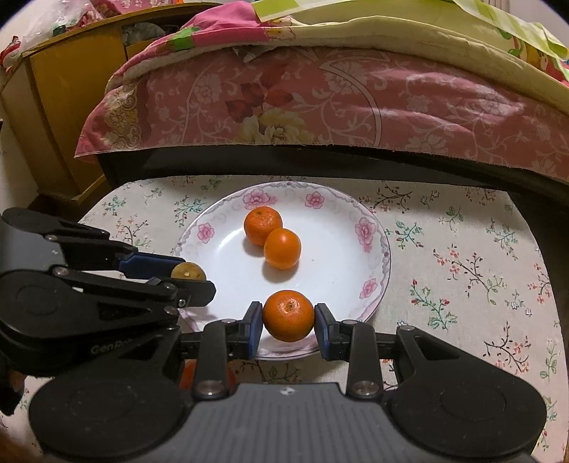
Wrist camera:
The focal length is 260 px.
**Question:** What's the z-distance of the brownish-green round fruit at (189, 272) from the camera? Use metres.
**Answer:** 0.173 metres

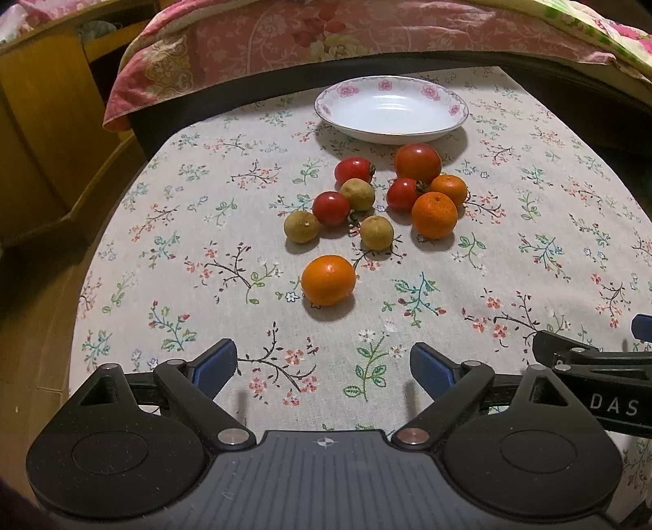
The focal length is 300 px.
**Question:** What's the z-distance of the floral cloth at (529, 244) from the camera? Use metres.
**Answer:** 0.212 metres

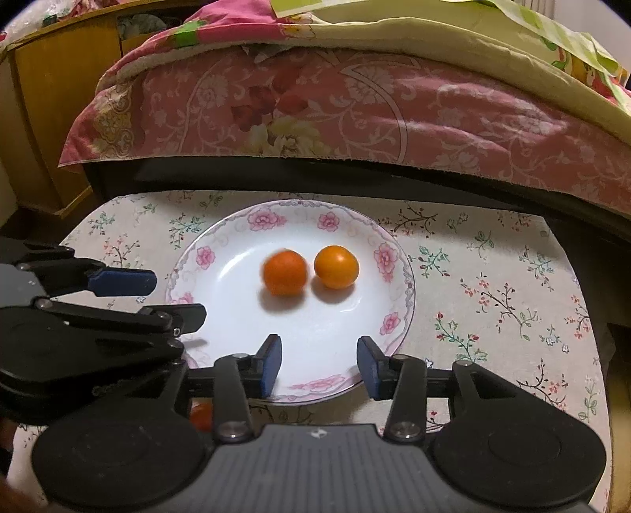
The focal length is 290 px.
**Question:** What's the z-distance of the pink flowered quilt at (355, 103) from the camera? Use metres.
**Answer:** 0.236 metres

